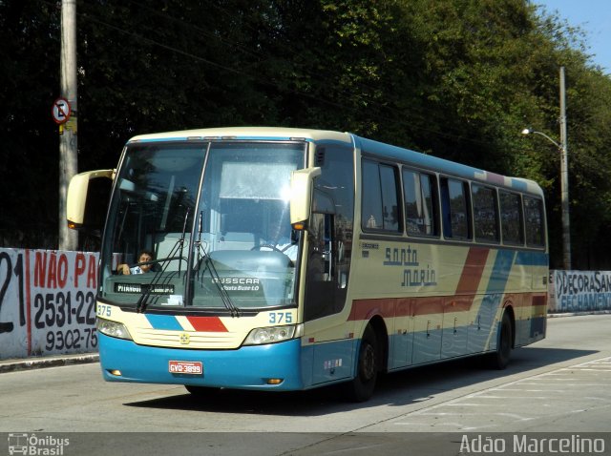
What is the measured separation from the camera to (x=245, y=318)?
10.8 metres

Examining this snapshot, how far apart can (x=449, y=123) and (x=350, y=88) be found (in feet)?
26.6

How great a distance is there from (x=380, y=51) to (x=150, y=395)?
96.4 feet

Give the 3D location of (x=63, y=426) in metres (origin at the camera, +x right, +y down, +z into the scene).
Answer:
(-2.27, 1.87, 9.97)

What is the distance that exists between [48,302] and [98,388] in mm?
5116

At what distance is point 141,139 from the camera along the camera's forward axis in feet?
39.4

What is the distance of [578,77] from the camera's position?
5828 cm

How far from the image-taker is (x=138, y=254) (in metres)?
11.4

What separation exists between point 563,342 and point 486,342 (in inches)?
315

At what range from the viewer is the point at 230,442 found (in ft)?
30.3

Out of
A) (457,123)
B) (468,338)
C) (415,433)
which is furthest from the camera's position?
(457,123)

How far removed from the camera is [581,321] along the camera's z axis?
3712 centimetres

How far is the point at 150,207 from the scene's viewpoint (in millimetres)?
11578

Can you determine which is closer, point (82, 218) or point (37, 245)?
point (82, 218)

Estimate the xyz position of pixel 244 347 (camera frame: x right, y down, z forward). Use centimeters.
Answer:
(-62, 122, 1077)

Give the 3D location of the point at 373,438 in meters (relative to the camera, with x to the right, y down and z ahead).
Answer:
(0.62, 1.91, 9.62)

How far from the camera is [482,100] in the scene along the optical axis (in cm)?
4631

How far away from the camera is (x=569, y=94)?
57406 millimetres

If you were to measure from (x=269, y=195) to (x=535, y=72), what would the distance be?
160 feet

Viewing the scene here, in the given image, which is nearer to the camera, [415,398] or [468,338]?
[415,398]

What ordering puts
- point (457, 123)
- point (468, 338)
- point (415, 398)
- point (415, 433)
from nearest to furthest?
point (415, 433), point (415, 398), point (468, 338), point (457, 123)

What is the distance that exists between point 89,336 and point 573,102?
43.3 meters

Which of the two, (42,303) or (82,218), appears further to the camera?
(42,303)
